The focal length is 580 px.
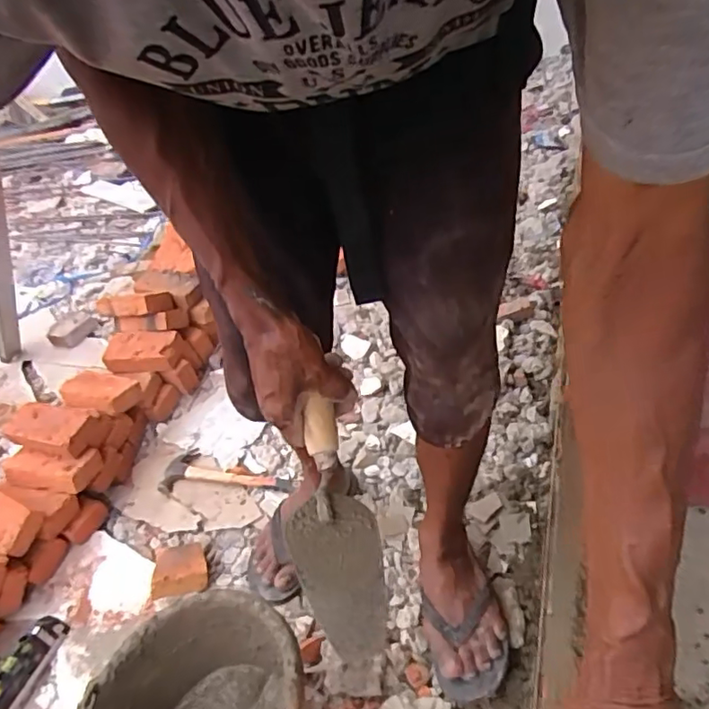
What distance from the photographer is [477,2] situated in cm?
26.8

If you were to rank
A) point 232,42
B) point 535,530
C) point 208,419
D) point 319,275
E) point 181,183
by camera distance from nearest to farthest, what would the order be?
point 232,42
point 181,183
point 319,275
point 535,530
point 208,419

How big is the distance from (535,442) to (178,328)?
76.7cm

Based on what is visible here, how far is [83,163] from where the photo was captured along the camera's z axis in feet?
8.035

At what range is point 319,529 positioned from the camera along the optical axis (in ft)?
1.728

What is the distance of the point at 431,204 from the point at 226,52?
271mm

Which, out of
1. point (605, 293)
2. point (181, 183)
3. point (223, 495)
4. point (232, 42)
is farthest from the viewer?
point (223, 495)

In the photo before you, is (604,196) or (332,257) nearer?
(604,196)

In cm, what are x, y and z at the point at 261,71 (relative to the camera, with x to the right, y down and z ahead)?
(-4.7, -14.2, 29.1)

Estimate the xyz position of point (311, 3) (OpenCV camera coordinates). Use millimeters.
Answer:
(-17, -140, 230)

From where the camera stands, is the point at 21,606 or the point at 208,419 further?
the point at 208,419

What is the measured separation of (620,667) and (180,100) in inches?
18.51

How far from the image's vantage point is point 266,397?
49.1 cm

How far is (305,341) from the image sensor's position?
0.481 meters

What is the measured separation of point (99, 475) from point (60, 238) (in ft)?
4.322

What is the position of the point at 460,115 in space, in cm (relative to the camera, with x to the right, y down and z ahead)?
(8.9, -20.0, 48.6)

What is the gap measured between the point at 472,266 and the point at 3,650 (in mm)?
945

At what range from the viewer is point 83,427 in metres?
1.039

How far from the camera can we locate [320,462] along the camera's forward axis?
0.510m

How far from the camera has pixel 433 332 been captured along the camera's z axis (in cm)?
57.0

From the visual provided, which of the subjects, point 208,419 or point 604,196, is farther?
point 208,419

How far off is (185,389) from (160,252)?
0.511 meters

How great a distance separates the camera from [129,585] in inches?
37.52
